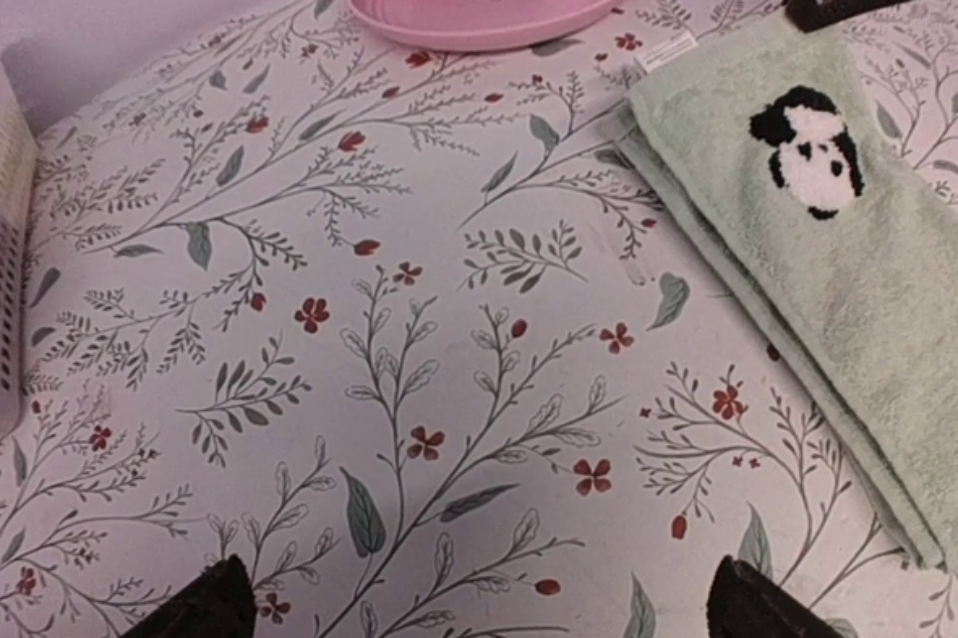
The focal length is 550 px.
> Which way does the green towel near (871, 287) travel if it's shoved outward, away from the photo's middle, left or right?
Right.
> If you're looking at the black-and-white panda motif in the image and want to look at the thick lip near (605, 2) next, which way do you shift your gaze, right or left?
Left.
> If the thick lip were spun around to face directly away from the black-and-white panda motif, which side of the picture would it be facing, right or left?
Left.
